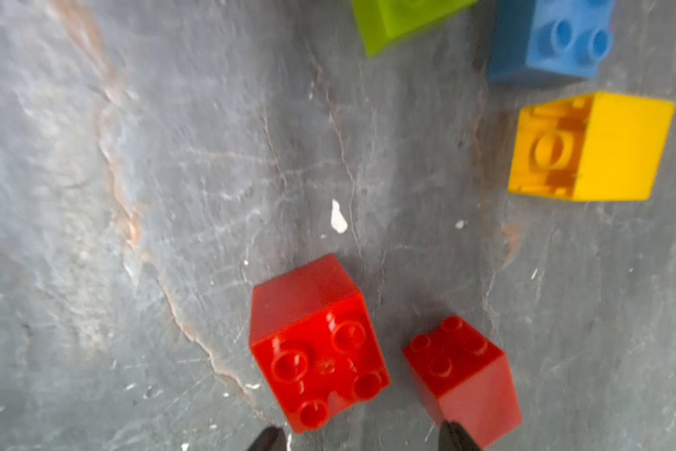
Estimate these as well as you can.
<question>With y measured upward from the image's bottom edge, which of the blue brick at (553, 38) or the yellow brick at (589, 147) comes first when sorting by y descending?</question>
<answer>the blue brick</answer>
<question>Which side edge of the image, right or left, would the blue brick at (553, 38) reach first if pushed sideways along the shortest route out?</question>
<answer>right</answer>
